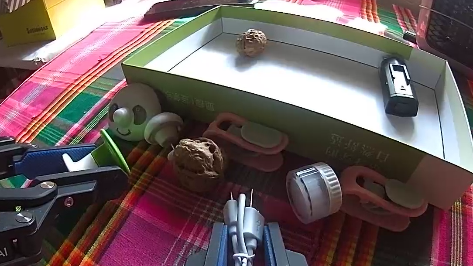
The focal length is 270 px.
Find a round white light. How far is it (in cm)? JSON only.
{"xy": [312, 192], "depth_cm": 11.8}
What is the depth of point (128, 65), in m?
0.172
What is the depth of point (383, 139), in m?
0.119
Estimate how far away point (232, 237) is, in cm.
11.7
